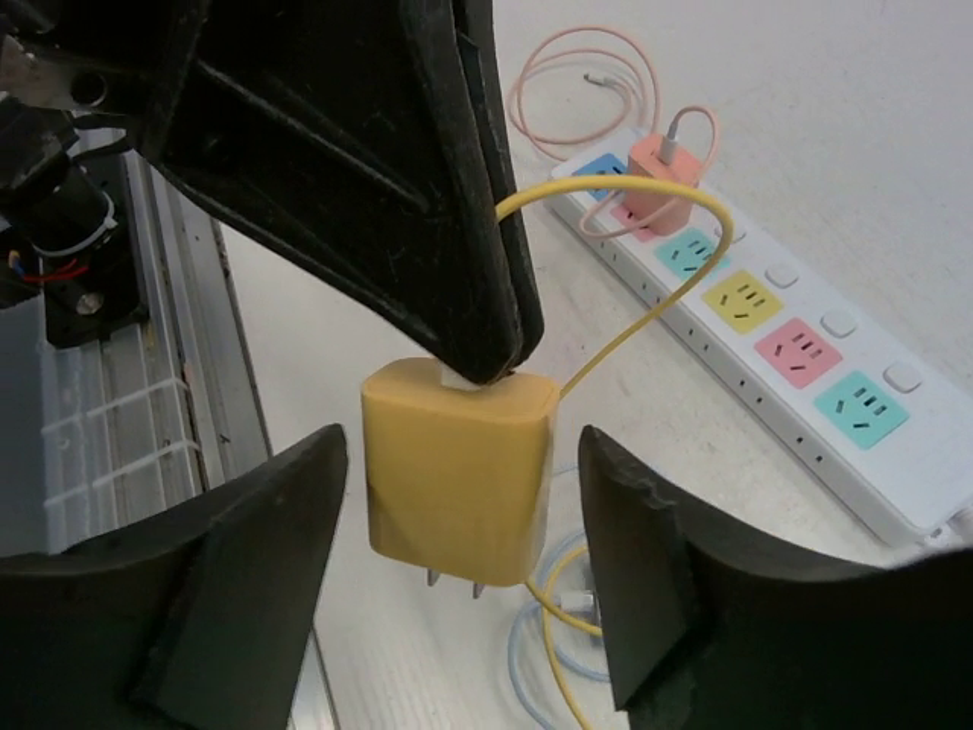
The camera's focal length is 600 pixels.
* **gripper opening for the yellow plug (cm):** 4.1
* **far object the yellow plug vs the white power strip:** white power strip
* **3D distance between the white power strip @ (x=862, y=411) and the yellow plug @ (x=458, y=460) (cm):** 26.4
